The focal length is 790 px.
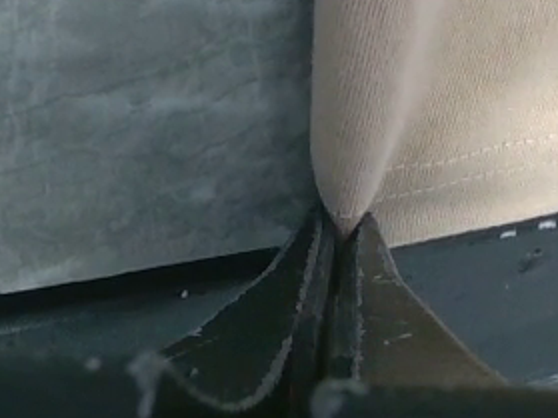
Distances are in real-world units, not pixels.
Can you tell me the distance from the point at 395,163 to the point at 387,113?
0.051 ft

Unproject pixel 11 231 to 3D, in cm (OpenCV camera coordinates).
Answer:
(-4.2, 0.3, 13.0)

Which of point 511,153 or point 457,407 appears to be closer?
point 457,407

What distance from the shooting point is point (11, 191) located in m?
0.125

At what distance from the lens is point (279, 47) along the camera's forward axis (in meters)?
0.122

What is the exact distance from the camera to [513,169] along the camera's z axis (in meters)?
0.153

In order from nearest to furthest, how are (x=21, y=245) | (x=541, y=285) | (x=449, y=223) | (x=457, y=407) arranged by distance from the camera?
(x=457, y=407) → (x=21, y=245) → (x=449, y=223) → (x=541, y=285)

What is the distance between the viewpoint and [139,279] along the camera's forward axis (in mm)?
148

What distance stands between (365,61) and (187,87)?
0.028 metres

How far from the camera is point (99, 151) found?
12.5cm

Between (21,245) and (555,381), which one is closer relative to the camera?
(21,245)

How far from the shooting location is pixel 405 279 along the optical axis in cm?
17.2

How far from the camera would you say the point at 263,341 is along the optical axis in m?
0.088

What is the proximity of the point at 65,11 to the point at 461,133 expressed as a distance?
0.073m

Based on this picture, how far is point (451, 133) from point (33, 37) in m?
0.073

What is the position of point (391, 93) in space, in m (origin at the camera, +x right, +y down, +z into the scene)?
(0.018, -0.019, 0.125)

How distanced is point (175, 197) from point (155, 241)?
1.0 cm

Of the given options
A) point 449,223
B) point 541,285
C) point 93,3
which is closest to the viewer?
point 93,3

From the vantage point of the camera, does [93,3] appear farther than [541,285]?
No

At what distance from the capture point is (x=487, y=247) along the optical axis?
17.6 cm

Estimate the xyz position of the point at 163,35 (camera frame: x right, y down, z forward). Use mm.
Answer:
(-17, -25, 114)

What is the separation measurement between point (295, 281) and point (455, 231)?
0.063 m

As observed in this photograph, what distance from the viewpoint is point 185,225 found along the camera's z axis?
142 millimetres
